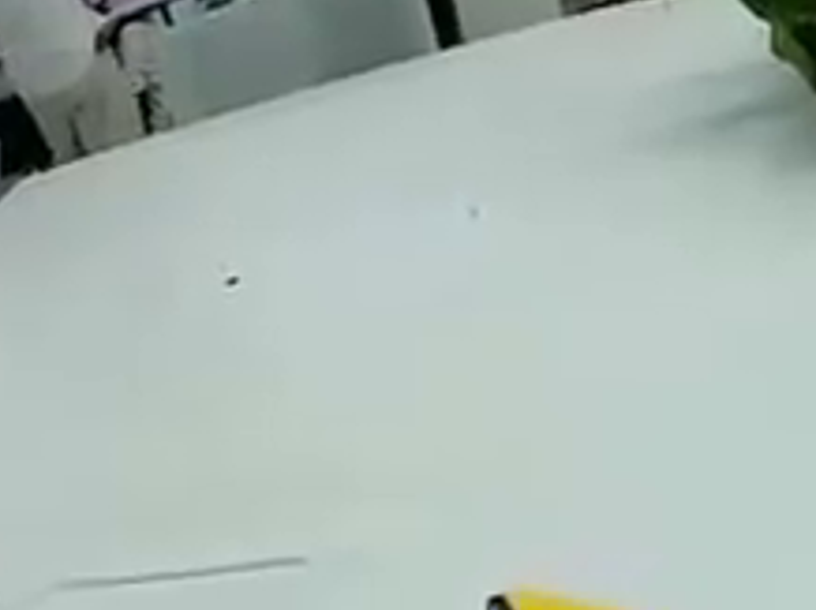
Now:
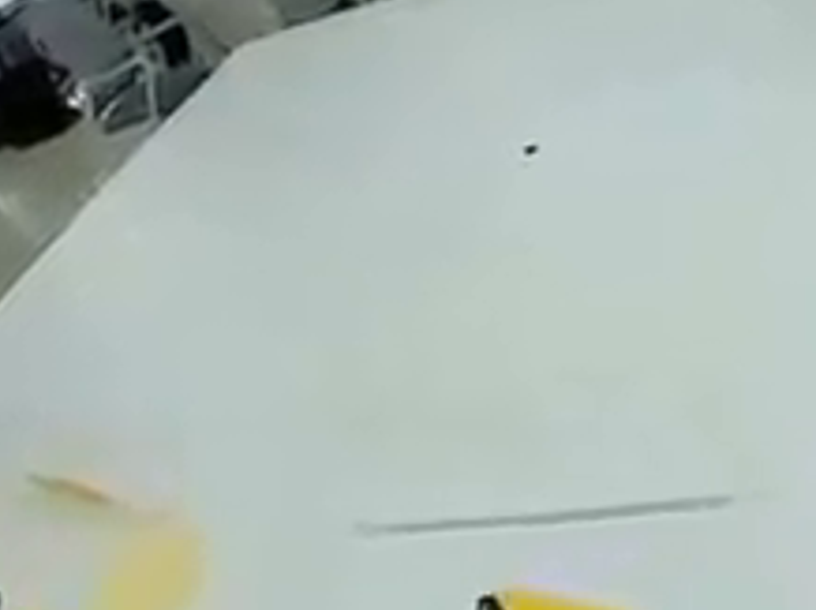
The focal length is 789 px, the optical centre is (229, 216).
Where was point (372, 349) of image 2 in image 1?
[84, 451]
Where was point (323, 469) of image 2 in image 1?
[36, 544]
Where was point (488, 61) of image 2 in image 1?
[225, 198]
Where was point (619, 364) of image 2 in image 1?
[270, 458]
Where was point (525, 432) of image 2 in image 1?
[189, 512]
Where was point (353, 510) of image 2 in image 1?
[54, 574]
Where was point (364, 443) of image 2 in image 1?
[68, 524]
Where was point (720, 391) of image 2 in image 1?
[348, 476]
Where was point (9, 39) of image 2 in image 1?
out of view
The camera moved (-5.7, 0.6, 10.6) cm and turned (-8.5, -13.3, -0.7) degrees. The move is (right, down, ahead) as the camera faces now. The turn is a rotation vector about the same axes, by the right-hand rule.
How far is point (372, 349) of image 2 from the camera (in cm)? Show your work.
In image 1: (84, 451)
Lens distortion: too large to triangulate
Depth by eye ≈ 43.1 cm
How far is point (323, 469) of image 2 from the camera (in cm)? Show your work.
In image 1: (36, 544)
Lens distortion: too large to triangulate
Depth by eye ≈ 36.4 cm
